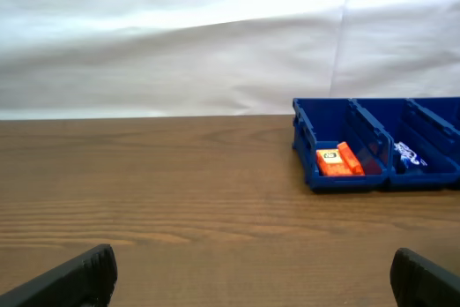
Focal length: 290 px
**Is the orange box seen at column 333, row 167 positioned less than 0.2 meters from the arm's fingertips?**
No

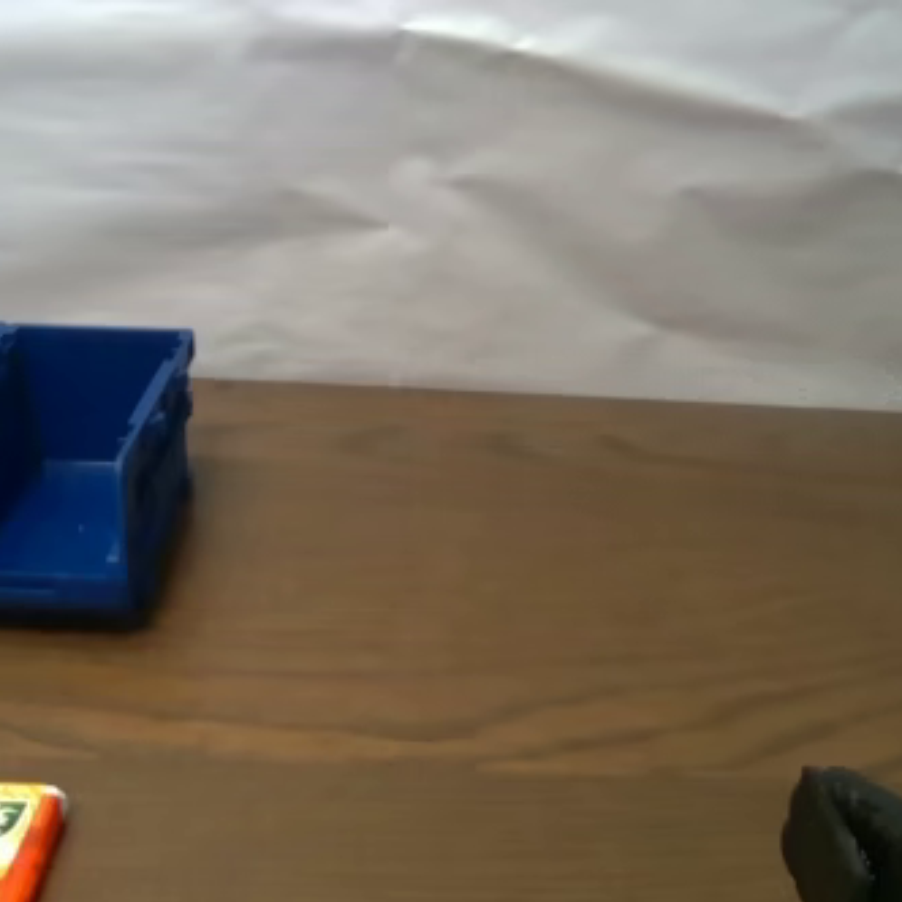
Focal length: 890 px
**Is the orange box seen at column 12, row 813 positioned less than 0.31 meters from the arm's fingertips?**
Yes

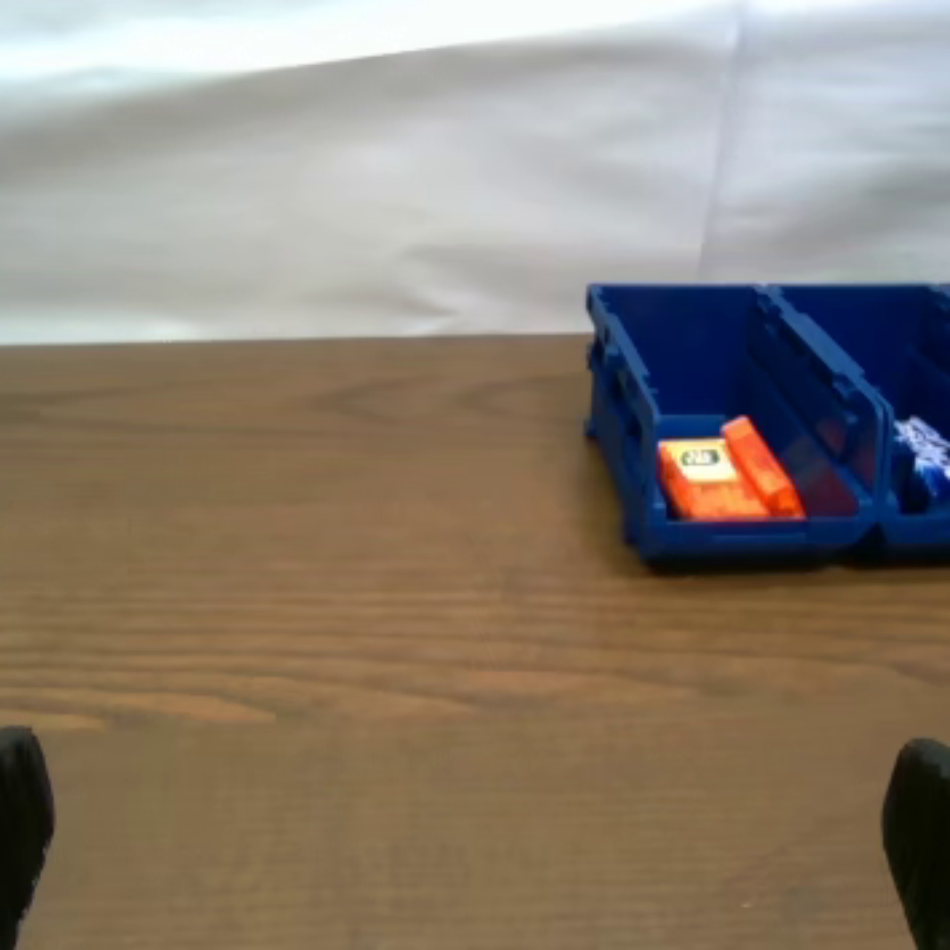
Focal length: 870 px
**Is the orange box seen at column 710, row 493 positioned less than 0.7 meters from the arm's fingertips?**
Yes

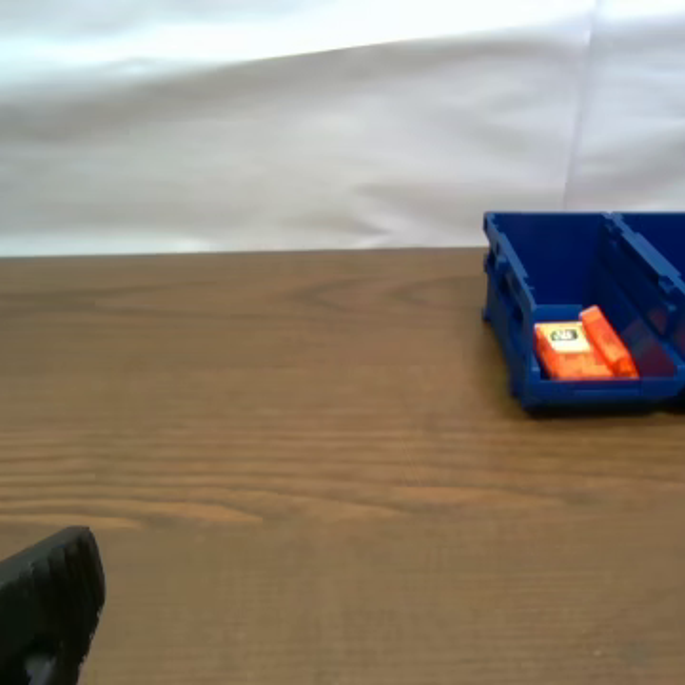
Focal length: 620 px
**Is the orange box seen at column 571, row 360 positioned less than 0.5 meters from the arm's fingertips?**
Yes

